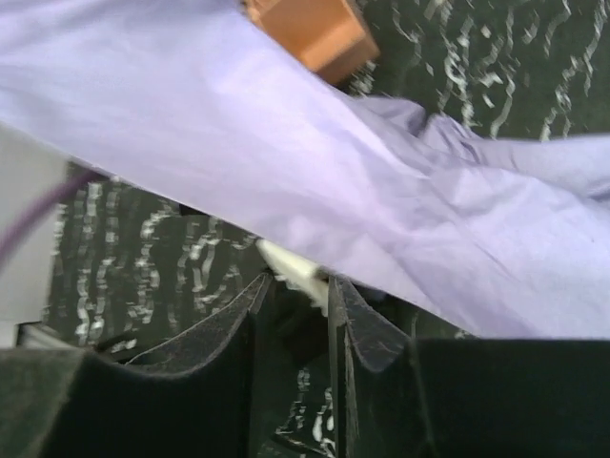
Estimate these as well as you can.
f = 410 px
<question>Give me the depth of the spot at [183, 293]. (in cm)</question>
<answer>56.9 cm</answer>
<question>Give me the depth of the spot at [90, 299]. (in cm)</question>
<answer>68.2 cm</answer>
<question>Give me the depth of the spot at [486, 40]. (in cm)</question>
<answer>38.6 cm</answer>
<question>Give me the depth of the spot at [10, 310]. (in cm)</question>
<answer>76.1 cm</answer>
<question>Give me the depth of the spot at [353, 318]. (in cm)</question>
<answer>9.8 cm</answer>
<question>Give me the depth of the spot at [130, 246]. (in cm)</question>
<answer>63.9 cm</answer>
